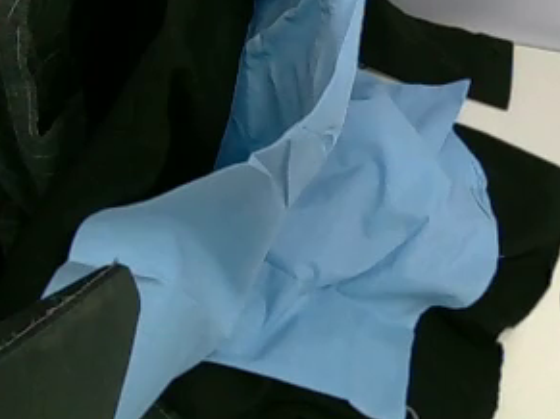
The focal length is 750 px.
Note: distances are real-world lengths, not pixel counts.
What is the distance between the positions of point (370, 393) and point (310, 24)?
0.288m

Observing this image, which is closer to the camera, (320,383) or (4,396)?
(4,396)

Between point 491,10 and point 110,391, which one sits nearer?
point 110,391

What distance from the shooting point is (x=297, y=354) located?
0.516 meters

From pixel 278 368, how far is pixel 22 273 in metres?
0.192

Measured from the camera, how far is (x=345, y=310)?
0.559 metres

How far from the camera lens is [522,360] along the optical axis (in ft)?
1.921

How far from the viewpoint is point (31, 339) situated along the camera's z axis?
0.108 metres

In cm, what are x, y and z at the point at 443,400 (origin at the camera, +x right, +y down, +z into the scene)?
(12.0, 14.0, 54.1)

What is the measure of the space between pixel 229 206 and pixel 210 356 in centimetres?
16.8

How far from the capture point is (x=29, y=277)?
0.370 m

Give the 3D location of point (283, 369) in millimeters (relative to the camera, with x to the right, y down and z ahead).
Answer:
(4, 106, 500)

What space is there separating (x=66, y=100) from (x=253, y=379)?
0.249 metres

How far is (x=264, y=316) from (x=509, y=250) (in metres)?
0.232

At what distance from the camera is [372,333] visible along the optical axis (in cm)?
55.7

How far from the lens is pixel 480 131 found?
72.0 centimetres

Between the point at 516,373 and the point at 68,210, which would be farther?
the point at 516,373

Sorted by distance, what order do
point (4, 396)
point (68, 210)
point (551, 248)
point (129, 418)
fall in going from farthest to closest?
point (551, 248), point (129, 418), point (68, 210), point (4, 396)

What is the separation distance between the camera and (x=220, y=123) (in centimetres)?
34.3

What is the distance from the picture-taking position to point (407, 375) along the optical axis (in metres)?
0.544

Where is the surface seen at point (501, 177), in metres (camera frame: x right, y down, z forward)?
(0.206, -0.029, 0.679)

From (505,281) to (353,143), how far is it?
0.180 m

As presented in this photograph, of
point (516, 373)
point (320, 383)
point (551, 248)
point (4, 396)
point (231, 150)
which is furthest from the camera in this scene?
point (551, 248)
